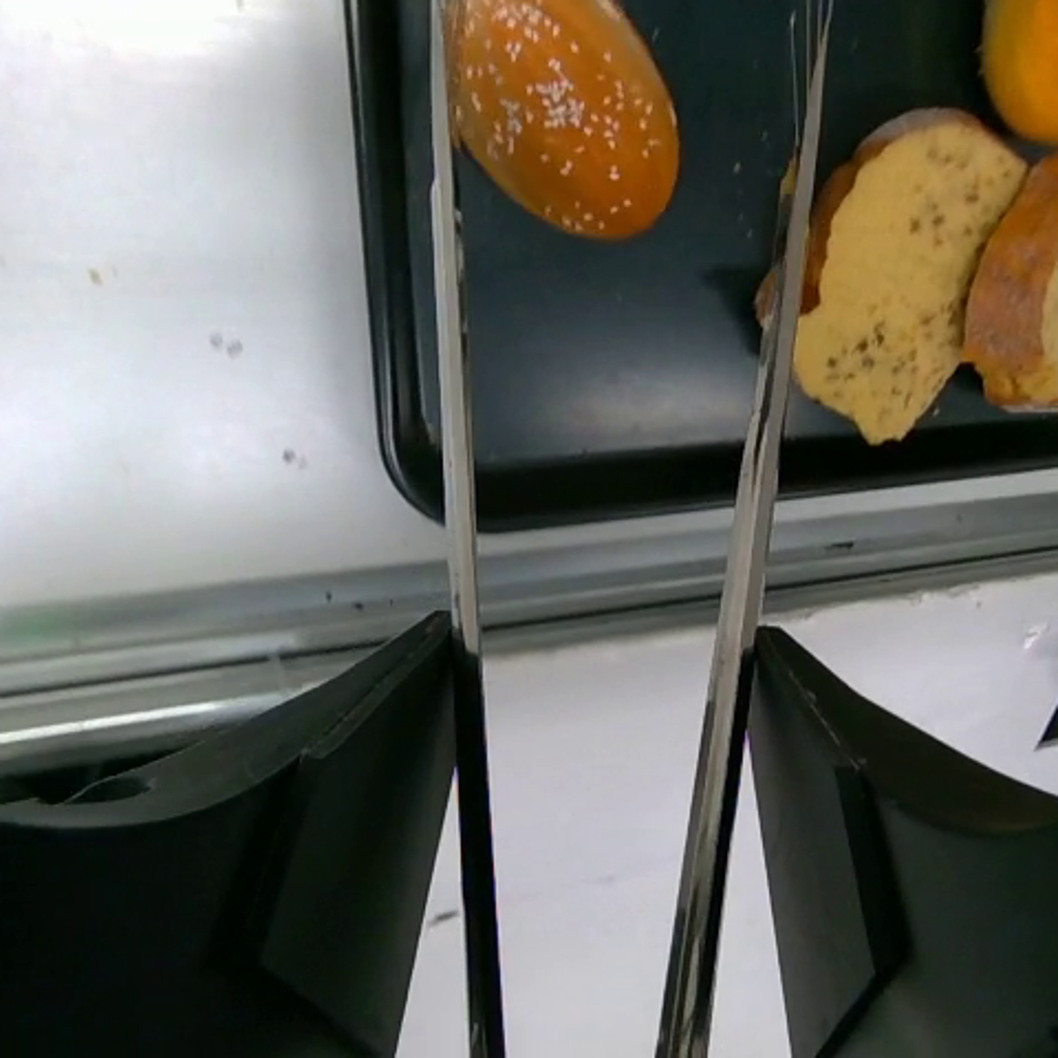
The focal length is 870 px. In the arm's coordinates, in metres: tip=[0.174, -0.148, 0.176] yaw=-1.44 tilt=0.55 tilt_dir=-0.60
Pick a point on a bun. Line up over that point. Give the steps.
Bun: at (560, 113)
Going straight down, the gripper lands at: (428, 369)
Error right in the image ≈ 0.033 m
Error up in the image ≈ 0.078 m
Image right, in the arm's axes = (cos(yaw), sin(yaw)) = (cos(-1.44), sin(-1.44)) = (0.130, -0.991)
Image up, in the arm's axes = (-sin(yaw), cos(yaw)) = (0.991, 0.130)
Move = error right · image right + error up · image up = 0.033 · (0.130, -0.991) + 0.078 · (0.991, 0.130) = (0.082, -0.023) m
Target = tip + move = (0.174, -0.148) + (0.082, -0.023) = (0.256, -0.171) m
Length of the move = √(0.082² + (-0.023)²) = 0.085 m
Already lined up (within 0.02 m)? 0.085 ≥ 0.02, so no
